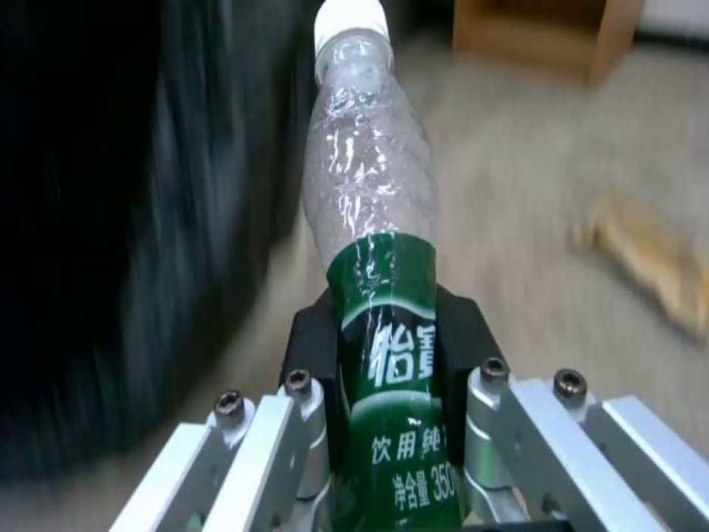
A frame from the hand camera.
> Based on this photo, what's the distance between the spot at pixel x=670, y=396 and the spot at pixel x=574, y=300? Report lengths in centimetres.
About 12.5 centimetres.
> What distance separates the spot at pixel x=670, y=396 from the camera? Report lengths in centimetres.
38.9 centimetres.
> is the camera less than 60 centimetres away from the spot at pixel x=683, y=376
yes
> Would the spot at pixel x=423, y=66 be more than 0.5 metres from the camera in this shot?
yes
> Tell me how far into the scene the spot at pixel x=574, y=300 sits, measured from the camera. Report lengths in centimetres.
The spot at pixel x=574, y=300 sits about 47.9 centimetres away.
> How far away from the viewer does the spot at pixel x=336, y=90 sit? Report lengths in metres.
About 0.144 metres from the camera.
